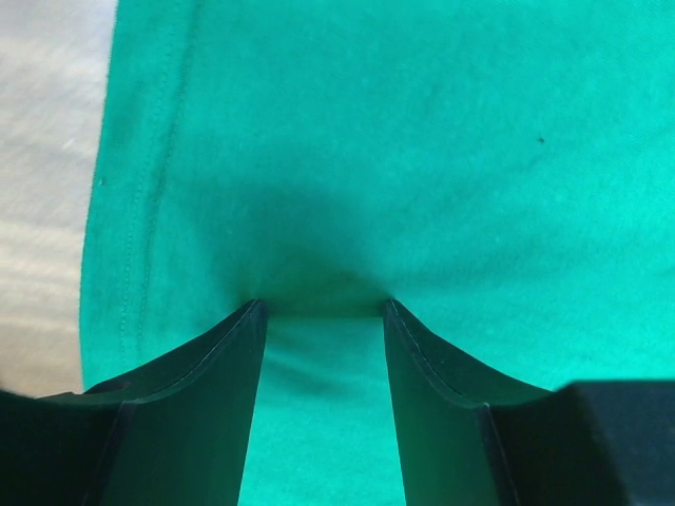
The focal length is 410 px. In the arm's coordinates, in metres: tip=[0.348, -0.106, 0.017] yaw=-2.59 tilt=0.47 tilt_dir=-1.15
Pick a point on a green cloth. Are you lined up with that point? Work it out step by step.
Green cloth: at (324, 158)
Spot straight below the gripper: (322, 307)
Offset right in the picture ~ 0.002 m
Offset up in the picture ~ 0.054 m
Picture right, in the arm's axes = (cos(yaw), sin(yaw)) = (cos(-2.59), sin(-2.59)) = (-0.852, -0.524)
Picture up, in the arm's axes = (-sin(yaw), cos(yaw)) = (0.524, -0.852)
Move = offset right * picture right + offset up * picture up = 0.002 * (-0.852, -0.524) + 0.054 * (0.524, -0.852) = (0.027, -0.047) m
Target = tip + move = (0.348, -0.106) + (0.027, -0.047) = (0.375, -0.153) m
Length of the move = sqrt(0.027**2 + (-0.047)**2) = 0.054 m
Lined up (within 0.02 m)? 0.054 >= 0.02, so no
